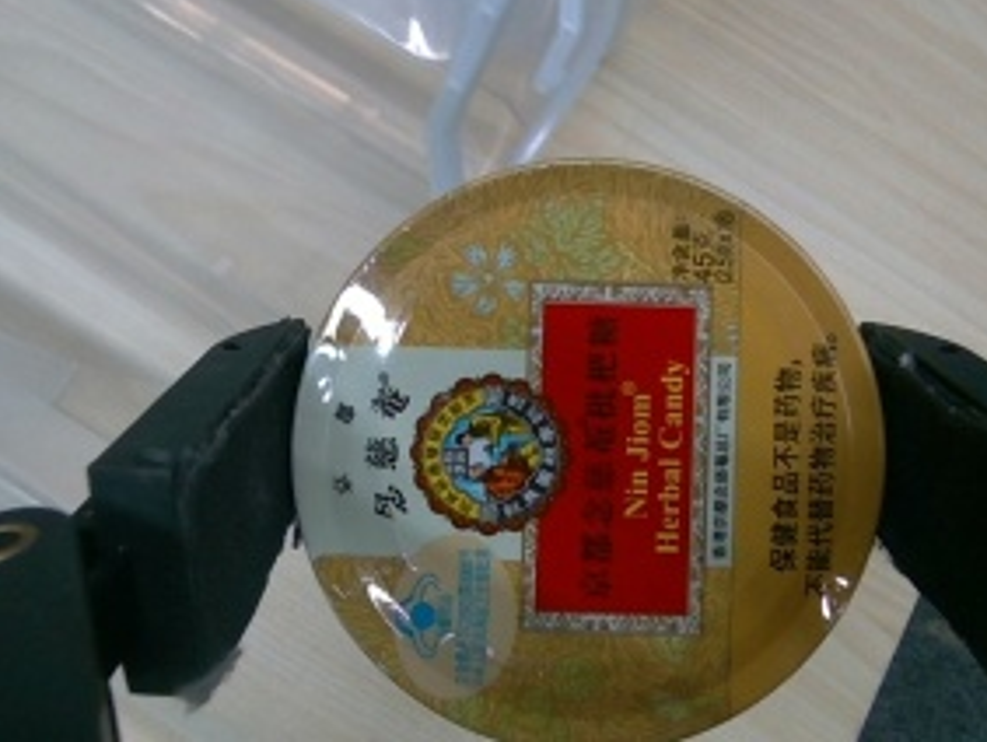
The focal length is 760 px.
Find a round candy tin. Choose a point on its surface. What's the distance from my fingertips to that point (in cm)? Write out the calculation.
Where the fingertips would meet: pixel (573, 365), depth: about 11.2 cm
Round candy tin: pixel (589, 463), depth: about 7.5 cm
Ahead = object depth - fingertip depth = 7.5 - 11.2 = -3.7 cm
Right of the fingertips: about -0.1 cm
Down from the fingertips: about 0.8 cm
Distance = sqrt(ahead^2 + right^2 + down^2) = sqrt((-3.7)^2 + (-0.1)^2 + 0.8^2) = 3.8 cm
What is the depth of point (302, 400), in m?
0.076
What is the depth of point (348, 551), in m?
0.075
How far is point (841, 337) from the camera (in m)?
0.078
